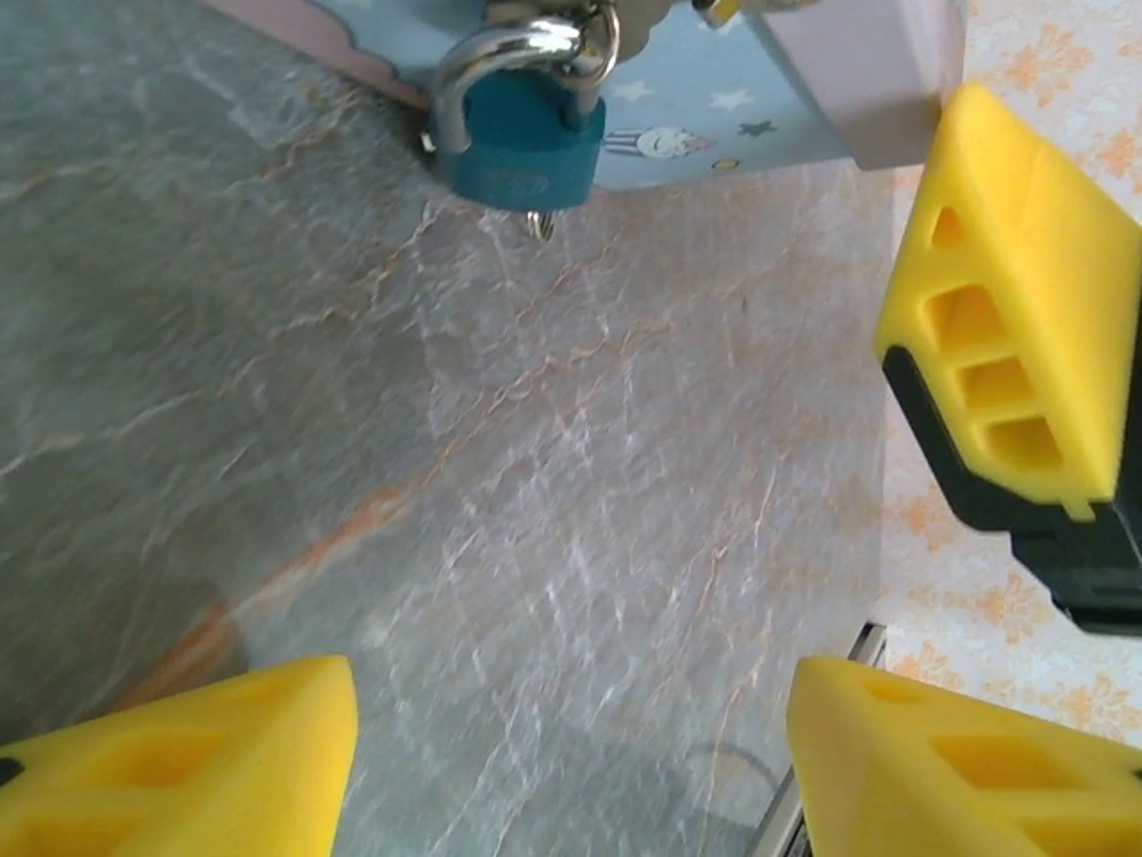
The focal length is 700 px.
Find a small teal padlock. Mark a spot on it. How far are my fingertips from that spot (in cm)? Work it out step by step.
Where the fingertips would meet: at (571, 690), depth ≈ 9.4 cm
Small teal padlock: at (518, 141), depth ≈ 10.3 cm
Ahead = object depth - fingertip depth = 10.3 - 9.4 = 0.9 cm
Right of the fingertips ≈ -0.8 cm
Down from the fingertips ≈ -7.7 cm
Distance = √(ahead² + right² + down²) = √(0.9² + (-0.8)² + (-7.7)²) = 7.8 cm
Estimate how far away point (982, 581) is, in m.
0.564
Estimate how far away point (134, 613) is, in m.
0.082
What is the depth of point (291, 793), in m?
0.075
